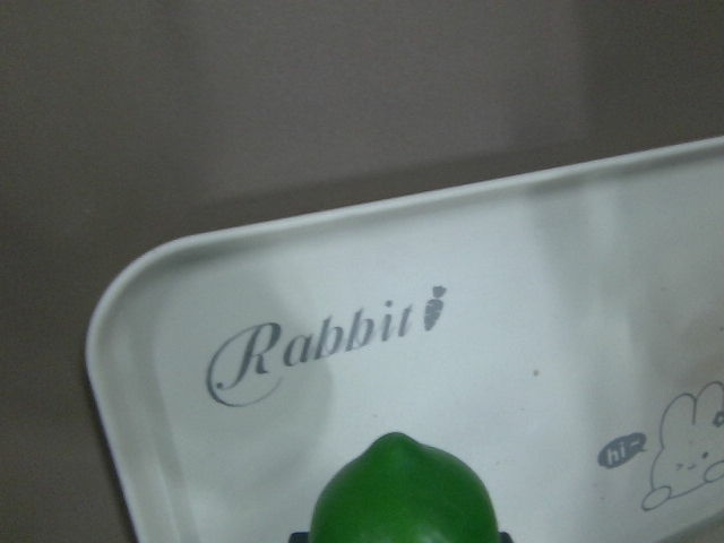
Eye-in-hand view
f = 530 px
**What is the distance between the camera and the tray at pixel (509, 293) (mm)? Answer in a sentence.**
The range from the camera to the tray at pixel (509, 293) is 205 millimeters.

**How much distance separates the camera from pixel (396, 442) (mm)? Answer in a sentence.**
Measured from the camera, pixel (396, 442) is 131 millimeters away.

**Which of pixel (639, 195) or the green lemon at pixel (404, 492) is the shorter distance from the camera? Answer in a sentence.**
Weighing pixel (639, 195) against the green lemon at pixel (404, 492) for camera distance, the nearer is the green lemon at pixel (404, 492).

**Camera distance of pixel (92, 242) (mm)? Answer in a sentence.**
Along the camera's viewing axis, pixel (92, 242) is 152 millimeters out.

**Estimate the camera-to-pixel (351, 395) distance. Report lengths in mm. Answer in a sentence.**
The depth of pixel (351, 395) is 192 millimeters.

